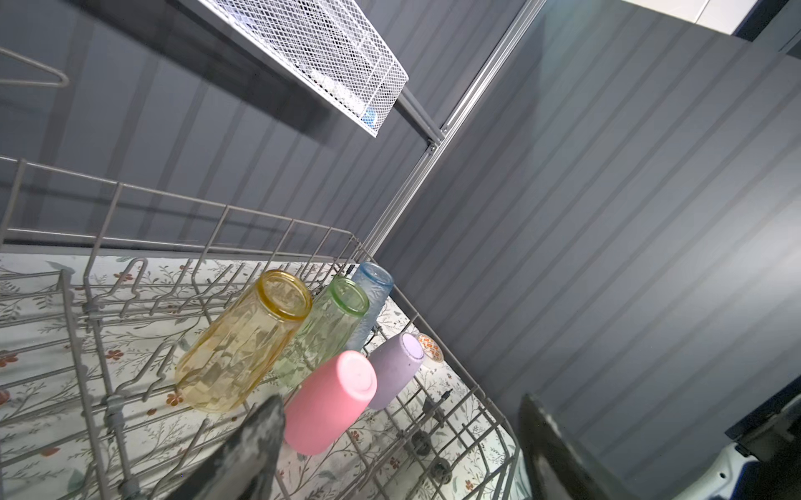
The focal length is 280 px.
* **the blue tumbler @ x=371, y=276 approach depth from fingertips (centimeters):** 32.7
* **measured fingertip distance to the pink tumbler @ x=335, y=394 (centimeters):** 23.7
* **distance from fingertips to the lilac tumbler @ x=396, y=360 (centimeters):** 34.0
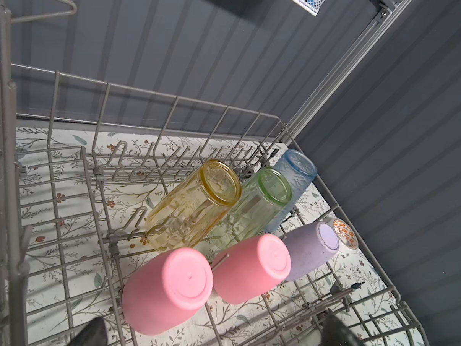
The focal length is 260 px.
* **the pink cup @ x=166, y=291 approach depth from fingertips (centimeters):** 11.6
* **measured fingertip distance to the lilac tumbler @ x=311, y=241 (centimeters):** 36.0
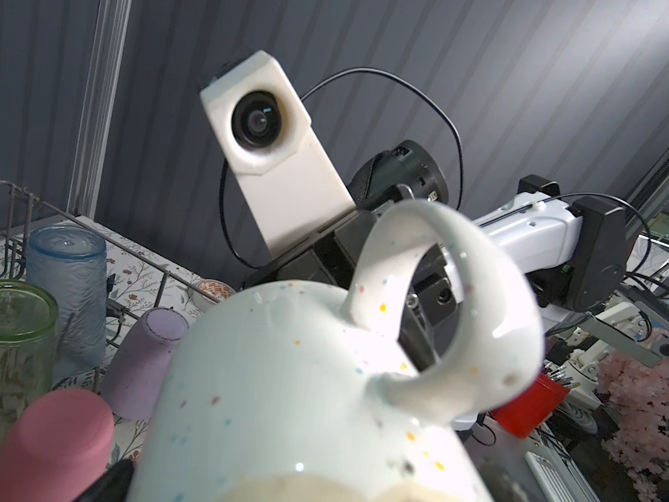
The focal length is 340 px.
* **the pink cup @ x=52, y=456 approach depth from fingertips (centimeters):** 9.3
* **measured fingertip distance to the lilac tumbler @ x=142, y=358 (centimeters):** 30.3
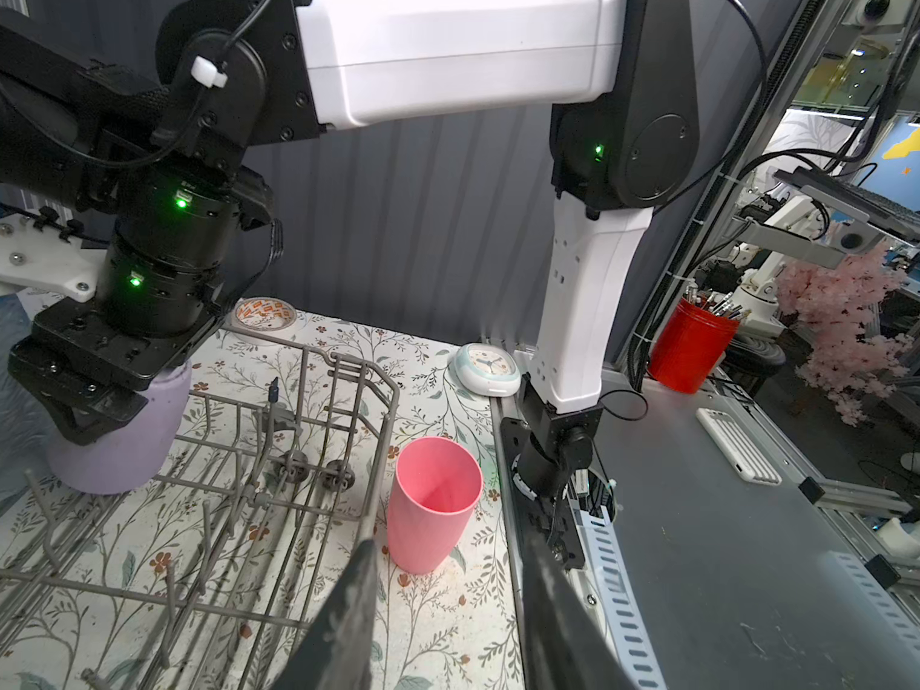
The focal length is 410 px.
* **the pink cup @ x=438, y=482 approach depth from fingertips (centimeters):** 24.4
